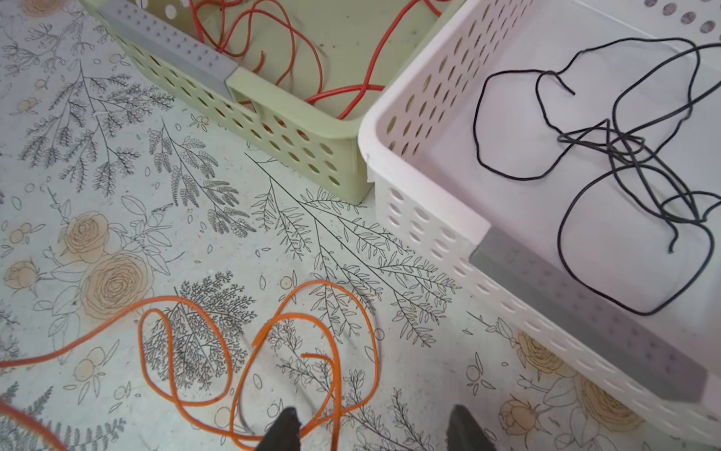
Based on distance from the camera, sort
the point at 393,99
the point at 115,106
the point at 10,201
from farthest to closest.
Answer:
the point at 115,106
the point at 10,201
the point at 393,99

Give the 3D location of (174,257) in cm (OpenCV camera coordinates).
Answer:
(-11.3, 1.9, 20.6)

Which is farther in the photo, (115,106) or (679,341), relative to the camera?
(115,106)

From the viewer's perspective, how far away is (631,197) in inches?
8.38

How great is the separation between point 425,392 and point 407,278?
0.195 feet

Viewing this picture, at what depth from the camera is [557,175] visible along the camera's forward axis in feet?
0.722

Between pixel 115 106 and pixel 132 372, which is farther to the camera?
pixel 115 106

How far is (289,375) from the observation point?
179 millimetres

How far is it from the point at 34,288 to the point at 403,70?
23.9 centimetres

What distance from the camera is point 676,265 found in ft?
0.639

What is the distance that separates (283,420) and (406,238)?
124mm

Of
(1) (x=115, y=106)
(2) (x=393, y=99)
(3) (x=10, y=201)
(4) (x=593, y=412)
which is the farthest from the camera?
(1) (x=115, y=106)

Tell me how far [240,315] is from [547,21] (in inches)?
12.54

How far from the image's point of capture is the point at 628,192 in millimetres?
214

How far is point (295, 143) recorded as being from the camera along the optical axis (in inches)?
7.36

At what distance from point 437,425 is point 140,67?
29.0 cm

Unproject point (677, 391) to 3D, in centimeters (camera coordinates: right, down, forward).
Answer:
(10.1, 5.0, 9.8)

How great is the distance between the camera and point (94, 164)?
23.3 centimetres

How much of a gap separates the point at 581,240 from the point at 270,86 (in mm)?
197

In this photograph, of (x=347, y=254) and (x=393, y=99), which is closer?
(x=393, y=99)

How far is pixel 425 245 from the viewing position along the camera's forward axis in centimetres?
18.0

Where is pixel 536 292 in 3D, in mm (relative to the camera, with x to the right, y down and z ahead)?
(61, 22, 111)

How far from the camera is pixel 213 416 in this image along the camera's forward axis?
0.172 metres
